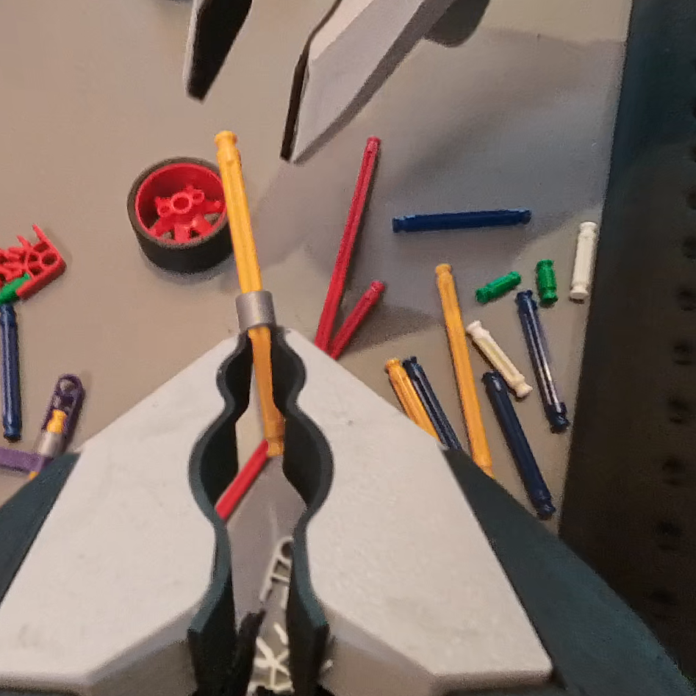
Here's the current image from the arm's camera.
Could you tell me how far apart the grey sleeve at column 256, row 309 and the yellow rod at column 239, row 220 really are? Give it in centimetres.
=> 2.4
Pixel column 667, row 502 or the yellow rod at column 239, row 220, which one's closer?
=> yellow rod at column 239, row 220
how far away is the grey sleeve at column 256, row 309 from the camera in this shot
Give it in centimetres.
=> 14.9
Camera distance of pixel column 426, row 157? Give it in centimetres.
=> 27.4
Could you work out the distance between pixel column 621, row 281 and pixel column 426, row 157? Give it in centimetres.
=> 9.5
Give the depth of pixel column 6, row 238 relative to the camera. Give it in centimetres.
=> 24.0
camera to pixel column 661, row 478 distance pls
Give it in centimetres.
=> 20.7
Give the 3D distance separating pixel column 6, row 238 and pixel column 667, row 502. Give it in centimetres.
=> 26.9
